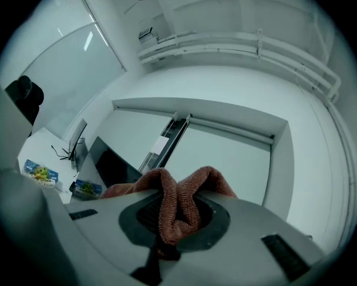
[request] Is the spot at (x=113, y=107) located more distant from the camera compared to the spot at (x=150, y=160)?
[1] No [2] Yes
[reply] [2]
[request] Can you tell how far the spot at (x=211, y=78) is from the camera?
[1] 47 centimeters [2] 75 centimeters [3] 121 centimeters
[reply] [2]
[request] depth of the spot at (x=197, y=61)
[1] 254 centimeters [2] 56 centimeters [3] 119 centimeters [4] 540 centimeters
[reply] [3]
[request] distance from camera to the spot at (x=124, y=77)?
[1] 73 centimeters [2] 129 centimeters
[reply] [2]
[request] Depth of the spot at (x=221, y=159) from the viewer?
[1] 55 centimeters [2] 36 centimeters
[reply] [1]
[request] Checking: how far is the spot at (x=161, y=73) from my camera right now?
[1] 128 centimeters [2] 347 centimeters [3] 211 centimeters
[reply] [1]
